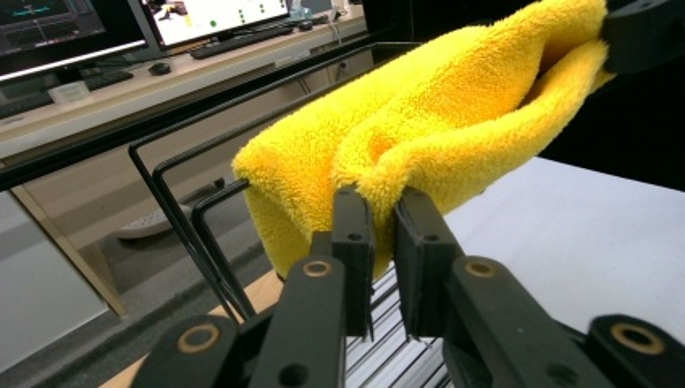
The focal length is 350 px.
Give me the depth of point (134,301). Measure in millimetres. 1377 mm
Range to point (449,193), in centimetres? 11.5 cm
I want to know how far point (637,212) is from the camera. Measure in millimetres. 434 mm
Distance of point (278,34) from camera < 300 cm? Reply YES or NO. YES
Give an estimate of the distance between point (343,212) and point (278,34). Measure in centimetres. 158.7 cm
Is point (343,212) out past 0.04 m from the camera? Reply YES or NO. YES
